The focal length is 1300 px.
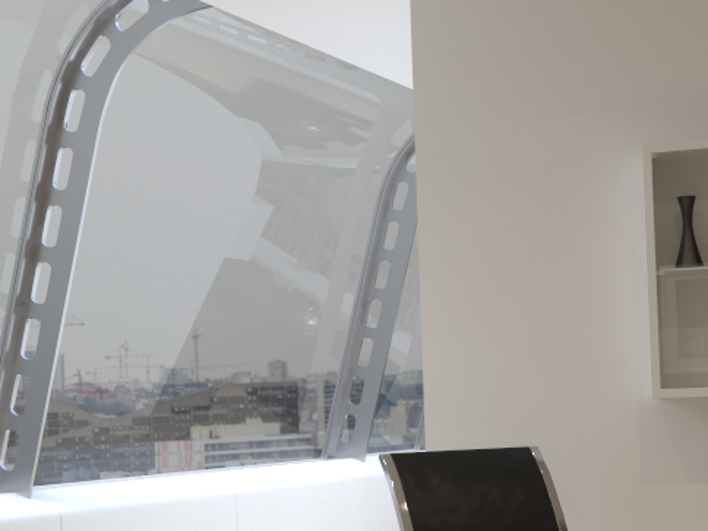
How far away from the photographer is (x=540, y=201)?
5033 mm

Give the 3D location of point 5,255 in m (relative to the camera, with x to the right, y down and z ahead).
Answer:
(-1.76, -0.05, 6.58)

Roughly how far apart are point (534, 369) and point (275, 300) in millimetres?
3961

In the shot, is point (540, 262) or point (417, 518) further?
point (540, 262)

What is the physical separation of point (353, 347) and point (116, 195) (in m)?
2.99

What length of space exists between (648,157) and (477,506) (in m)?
1.42

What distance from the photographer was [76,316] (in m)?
7.11

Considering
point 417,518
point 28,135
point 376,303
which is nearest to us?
point 417,518

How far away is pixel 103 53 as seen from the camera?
6767mm

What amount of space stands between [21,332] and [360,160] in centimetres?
328

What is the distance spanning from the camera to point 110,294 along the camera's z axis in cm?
731

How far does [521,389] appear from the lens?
4.98 m

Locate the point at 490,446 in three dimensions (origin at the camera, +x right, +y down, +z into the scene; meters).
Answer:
(0.53, 0.70, 5.00)

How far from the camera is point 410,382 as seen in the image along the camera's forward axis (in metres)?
10.7

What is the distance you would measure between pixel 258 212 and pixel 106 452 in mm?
1855

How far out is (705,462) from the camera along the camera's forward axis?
4756mm

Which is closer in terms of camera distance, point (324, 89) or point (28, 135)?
point (28, 135)

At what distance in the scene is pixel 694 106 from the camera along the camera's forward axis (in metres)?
4.90

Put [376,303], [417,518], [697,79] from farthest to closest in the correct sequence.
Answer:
[376,303], [697,79], [417,518]

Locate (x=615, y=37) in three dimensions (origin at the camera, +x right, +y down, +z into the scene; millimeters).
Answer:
(990, -861, 5011)

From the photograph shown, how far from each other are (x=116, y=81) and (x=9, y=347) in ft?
4.83

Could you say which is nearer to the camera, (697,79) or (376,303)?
(697,79)

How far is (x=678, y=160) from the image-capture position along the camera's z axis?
15.5 ft
